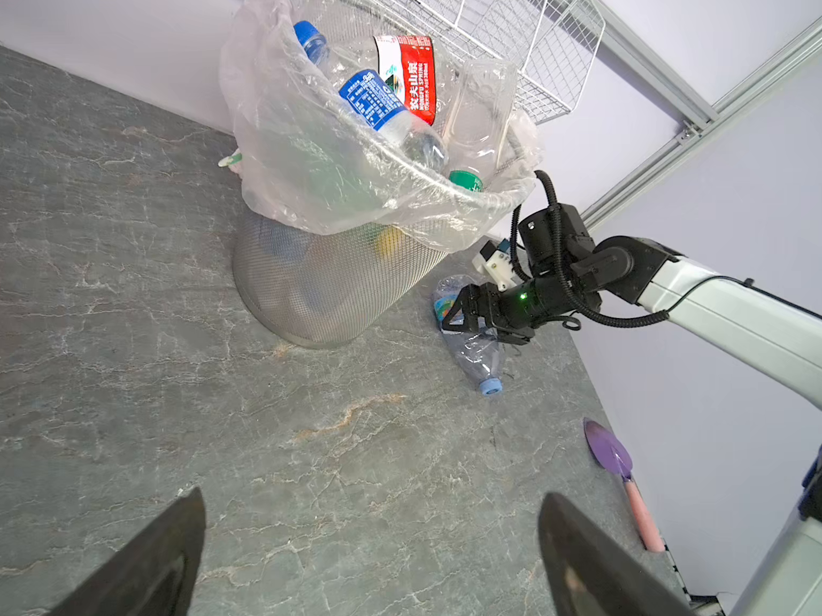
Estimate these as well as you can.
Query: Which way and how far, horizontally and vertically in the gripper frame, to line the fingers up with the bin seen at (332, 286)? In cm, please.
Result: Left 2.9 cm; down 5.6 cm.
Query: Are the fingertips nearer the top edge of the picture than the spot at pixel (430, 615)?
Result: Yes.
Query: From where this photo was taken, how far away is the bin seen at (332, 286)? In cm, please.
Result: Approx. 37.1 cm.
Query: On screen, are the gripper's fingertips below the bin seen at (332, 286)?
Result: Yes.
